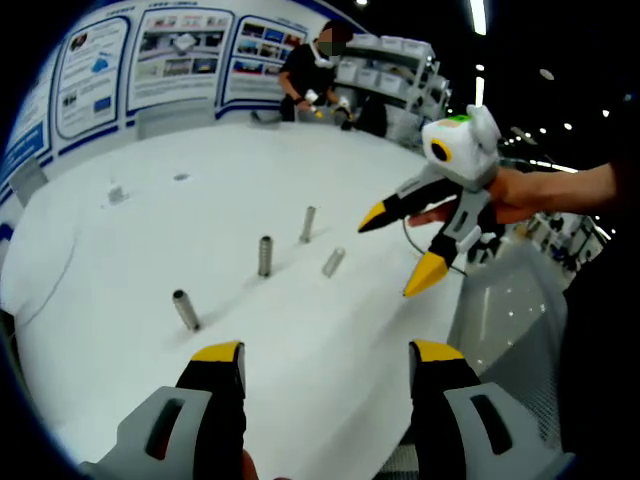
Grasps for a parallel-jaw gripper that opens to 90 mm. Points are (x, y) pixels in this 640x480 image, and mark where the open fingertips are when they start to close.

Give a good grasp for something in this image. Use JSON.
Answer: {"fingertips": [[321, 250], [351, 265]]}

